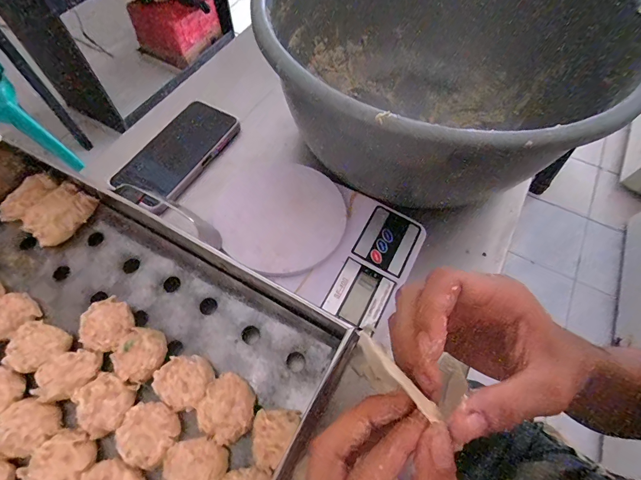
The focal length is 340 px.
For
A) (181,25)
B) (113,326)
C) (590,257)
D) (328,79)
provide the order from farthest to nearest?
(181,25), (590,257), (328,79), (113,326)

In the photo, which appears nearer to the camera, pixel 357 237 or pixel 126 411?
pixel 126 411

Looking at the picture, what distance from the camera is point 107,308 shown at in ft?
0.990

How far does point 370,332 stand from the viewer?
32.1cm

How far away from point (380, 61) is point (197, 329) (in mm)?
445

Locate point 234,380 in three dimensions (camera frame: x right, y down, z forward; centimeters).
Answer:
(-7.1, 11.7, 28.4)

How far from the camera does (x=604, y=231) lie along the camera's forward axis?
1384 millimetres

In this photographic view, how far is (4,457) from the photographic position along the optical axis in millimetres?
256

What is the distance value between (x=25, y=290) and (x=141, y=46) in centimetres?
171.5

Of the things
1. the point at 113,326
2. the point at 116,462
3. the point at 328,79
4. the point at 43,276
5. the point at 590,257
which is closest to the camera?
the point at 116,462

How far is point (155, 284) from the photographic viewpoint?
1.099 feet

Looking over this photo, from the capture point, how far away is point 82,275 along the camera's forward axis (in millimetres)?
339

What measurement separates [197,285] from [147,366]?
0.083 meters

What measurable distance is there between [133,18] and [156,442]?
1.851 meters

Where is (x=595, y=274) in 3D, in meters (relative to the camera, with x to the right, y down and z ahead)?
(1.107, 0.138, 1.383)

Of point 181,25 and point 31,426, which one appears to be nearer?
point 31,426

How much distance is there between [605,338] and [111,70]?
2.515m

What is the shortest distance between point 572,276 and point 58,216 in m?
1.662

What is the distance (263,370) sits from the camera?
0.303 metres

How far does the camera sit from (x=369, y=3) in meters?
0.441

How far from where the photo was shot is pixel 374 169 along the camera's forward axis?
0.363 meters

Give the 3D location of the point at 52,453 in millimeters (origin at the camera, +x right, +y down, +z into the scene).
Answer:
(-197, 157, 252)

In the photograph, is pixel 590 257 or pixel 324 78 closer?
pixel 324 78
